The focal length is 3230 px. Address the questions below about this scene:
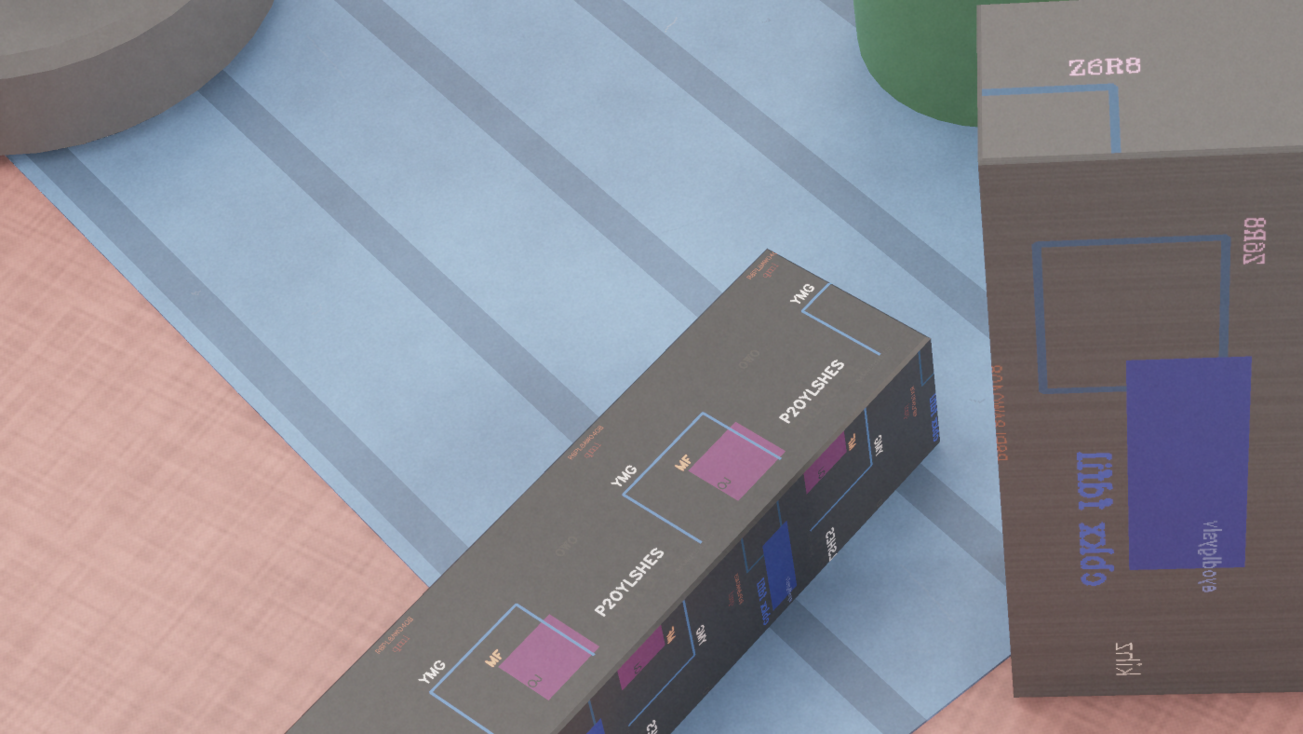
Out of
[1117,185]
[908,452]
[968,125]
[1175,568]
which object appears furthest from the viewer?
[968,125]

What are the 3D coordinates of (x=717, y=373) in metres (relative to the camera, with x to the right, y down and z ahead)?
(0.014, 0.001, 0.695)

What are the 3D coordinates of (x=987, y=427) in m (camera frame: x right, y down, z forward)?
(0.076, 0.013, 0.725)

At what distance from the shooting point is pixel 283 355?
764 millimetres

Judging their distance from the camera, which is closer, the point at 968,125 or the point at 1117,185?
the point at 1117,185

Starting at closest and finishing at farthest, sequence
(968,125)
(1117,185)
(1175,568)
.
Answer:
(1117,185)
(1175,568)
(968,125)

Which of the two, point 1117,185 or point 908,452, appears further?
point 908,452

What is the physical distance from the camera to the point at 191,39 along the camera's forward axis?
31.77 inches

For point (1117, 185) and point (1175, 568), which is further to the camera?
point (1175, 568)

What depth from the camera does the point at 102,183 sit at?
2.649 ft

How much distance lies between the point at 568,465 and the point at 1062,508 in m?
0.11

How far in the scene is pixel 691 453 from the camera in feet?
2.24

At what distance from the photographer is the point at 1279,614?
650 millimetres

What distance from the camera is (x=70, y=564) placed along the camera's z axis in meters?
0.73

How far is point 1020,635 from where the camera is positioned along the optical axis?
66.1 centimetres

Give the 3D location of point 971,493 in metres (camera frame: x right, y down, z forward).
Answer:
(0.071, 0.028, 0.715)

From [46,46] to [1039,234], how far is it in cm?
31.8

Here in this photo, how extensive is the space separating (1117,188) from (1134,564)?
112 mm

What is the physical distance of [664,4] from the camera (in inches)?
32.38

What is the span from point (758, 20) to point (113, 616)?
0.23m

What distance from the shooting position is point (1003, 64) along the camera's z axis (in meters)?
0.56

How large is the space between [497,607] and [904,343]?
0.11 m

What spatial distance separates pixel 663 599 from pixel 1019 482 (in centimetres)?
8.3
